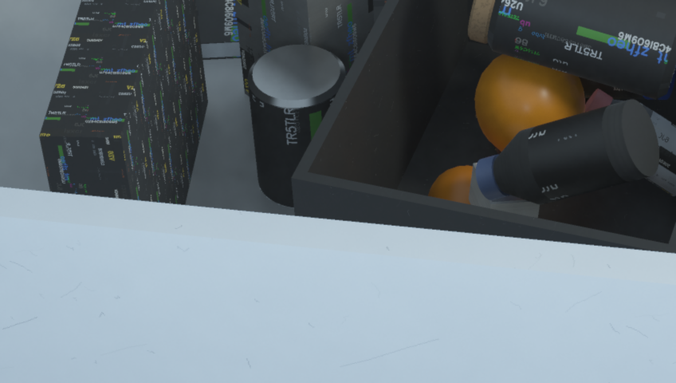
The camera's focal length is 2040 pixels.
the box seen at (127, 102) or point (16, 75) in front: the box seen at (127, 102)
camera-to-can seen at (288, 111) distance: 1.51 m
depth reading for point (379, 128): 1.51 m
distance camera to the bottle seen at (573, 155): 1.37 m
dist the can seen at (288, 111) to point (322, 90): 0.03 m
